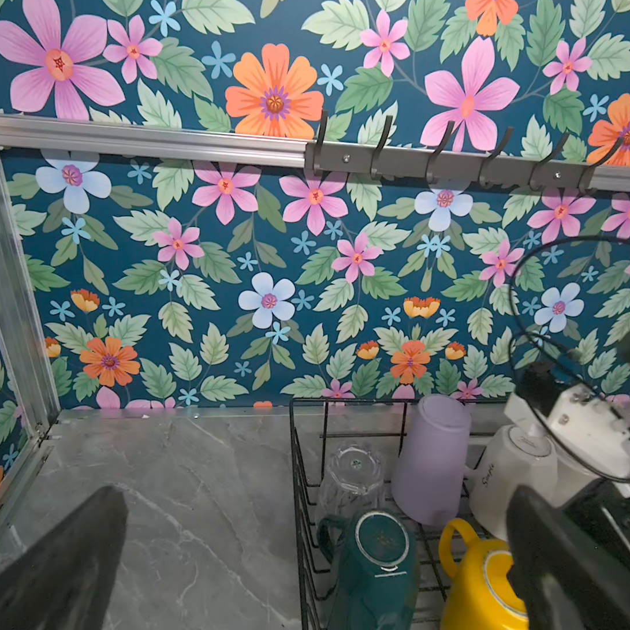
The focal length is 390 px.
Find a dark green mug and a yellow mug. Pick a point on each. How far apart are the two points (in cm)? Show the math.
Dark green mug: pixel (372, 554), depth ≈ 32.2 cm
Yellow mug: pixel (484, 604), depth ≈ 31.3 cm
Difference across the image ≈ 9.6 cm
Depth difference = 32.2 − 31.3 = 0.9 cm
Straight-line distance = √(difference across the image² + depth difference²) = √(9.6² + 0.9²) = 9.6 cm
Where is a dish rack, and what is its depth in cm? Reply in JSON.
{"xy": [372, 414], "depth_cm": 66.6}
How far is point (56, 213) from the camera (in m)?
0.506
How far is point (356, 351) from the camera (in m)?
0.649
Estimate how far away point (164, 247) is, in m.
0.541
